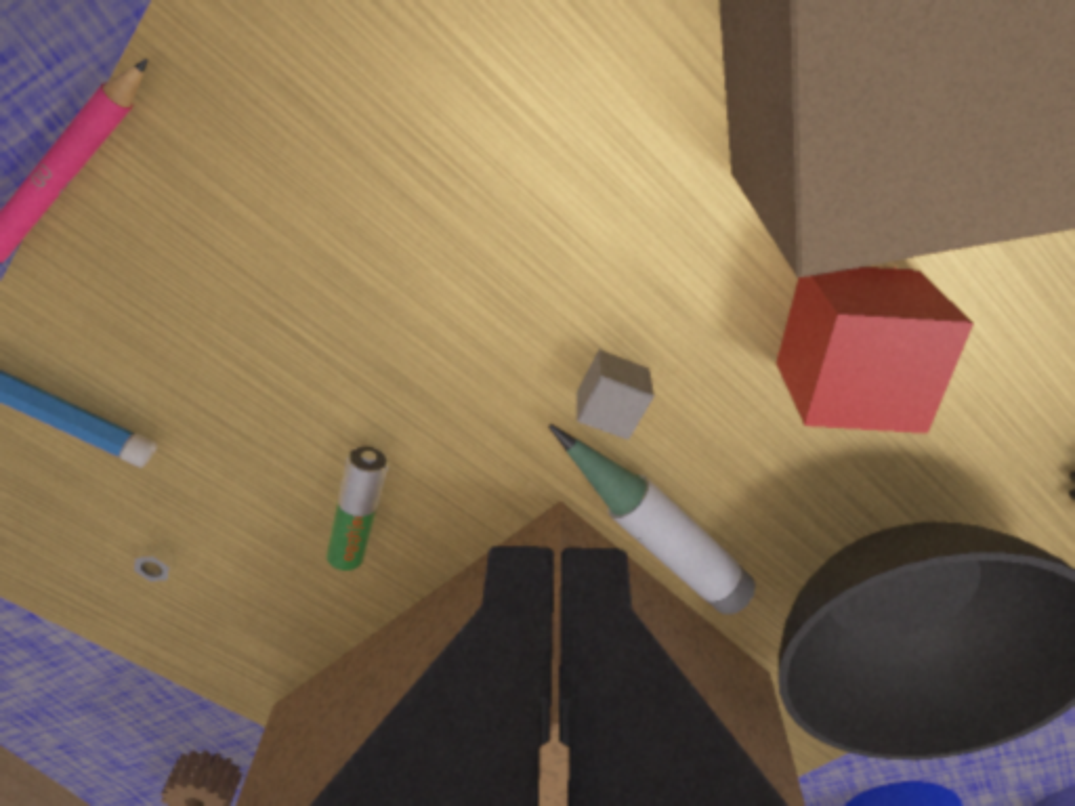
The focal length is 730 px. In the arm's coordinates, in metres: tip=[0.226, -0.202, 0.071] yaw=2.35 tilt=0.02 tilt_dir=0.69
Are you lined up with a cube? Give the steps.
Cube: at (870, 349)
Going straight down, the gripper lands at: (564, 252)
Error right in the image ~ 0.080 m
Error up in the image ~ -0.012 m
Image right, in the arm's axes = (cos(yaw), sin(yaw)) = (cos(2.35), sin(2.35)) = (-0.703, 0.711)
Image up, in the arm's axes = (-sin(yaw), cos(yaw)) = (-0.711, -0.703)
Move = error right * image right + error up * image up = 0.080 * (-0.703, 0.711) + (-0.012) * (-0.711, -0.703) = (-0.048, 0.065) m
New position = tip + move = (0.226, -0.202) + (-0.048, 0.065) = (0.178, -0.137) m
Length of the move = sqrt((-0.048)**2 + 0.065**2) = 0.081 m
Lined up (within 0.02 m)? 0.081 >= 0.02, so no
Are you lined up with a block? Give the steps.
Block: at (614, 395)
Going straight down, the gripper lands at: (564, 252)
Error right in the image ~ 0.016 m
Error up in the image ~ -0.038 m
Image right, in the arm's axes = (cos(yaw), sin(yaw)) = (cos(2.35), sin(2.35)) = (-0.703, 0.711)
Image up, in the arm's axes = (-sin(yaw), cos(yaw)) = (-0.711, -0.703)
Move = error right * image right + error up * image up = 0.016 * (-0.703, 0.711) + (-0.038) * (-0.711, -0.703) = (0.016, 0.038) m
New position = tip + move = (0.226, -0.202) + (0.016, 0.038) = (0.242, -0.164) m
Length of the move = sqrt(0.016**2 + 0.038**2) = 0.041 m
Lined up (within 0.02 m)? 0.041 >= 0.02, so no
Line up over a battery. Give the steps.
Battery: at (355, 506)
Going straight down, the gripper lands at: (564, 252)
Error right in the image ~ -0.071 m
Error up in the image ~ -0.089 m
Image right, in the arm's axes = (cos(yaw), sin(yaw)) = (cos(2.35), sin(2.35)) = (-0.703, 0.711)
Image up, in the arm's axes = (-sin(yaw), cos(yaw)) = (-0.711, -0.703)
Move = error right * image right + error up * image up = -0.071 * (-0.703, 0.711) + (-0.089) * (-0.711, -0.703) = (0.113, 0.012) m
New position = tip + move = (0.226, -0.202) + (0.113, 0.012) = (0.339, -0.190) m
Length of the move = sqrt(0.113**2 + 0.012**2) = 0.114 m
Lined up before moving (within 0.02 m)? 0.114 >= 0.02, so no
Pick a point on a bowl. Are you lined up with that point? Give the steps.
Bowl: at (931, 643)
Going straight down, the gripper lands at: (564, 252)
Error right in the image ~ 0.149 m
Error up in the image ~ -0.158 m
Image right, in the arm's axes = (cos(yaw), sin(yaw)) = (cos(2.35), sin(2.35)) = (-0.703, 0.711)
Image up, in the arm's axes = (-sin(yaw), cos(yaw)) = (-0.711, -0.703)
Move = error right * image right + error up * image up = 0.149 * (-0.703, 0.711) + (-0.158) * (-0.711, -0.703) = (0.008, 0.217) m
New position = tip + move = (0.226, -0.202) + (0.008, 0.217) = (0.234, 0.015) m
Length of the move = sqrt(0.008**2 + 0.217**2) = 0.217 m
Lined up (within 0.02 m)? 0.217 >= 0.02, so no
